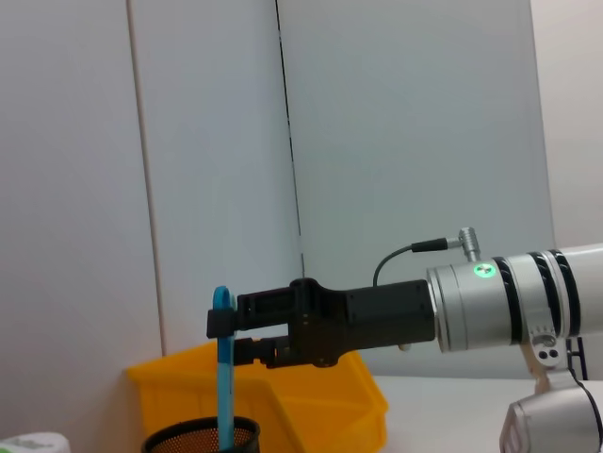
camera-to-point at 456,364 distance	890 mm
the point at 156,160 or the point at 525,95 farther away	The point at 525,95
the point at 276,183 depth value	921 mm
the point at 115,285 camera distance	574 mm
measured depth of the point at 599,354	2152 mm
